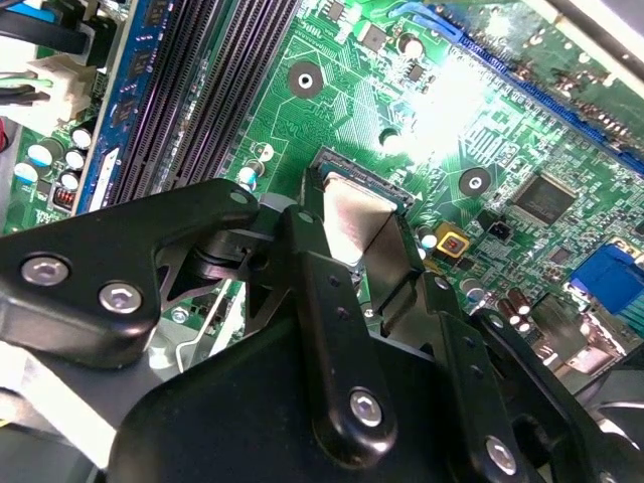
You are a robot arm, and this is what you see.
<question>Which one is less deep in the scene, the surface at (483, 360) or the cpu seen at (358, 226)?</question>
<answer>The surface at (483, 360), by the look of it.</answer>
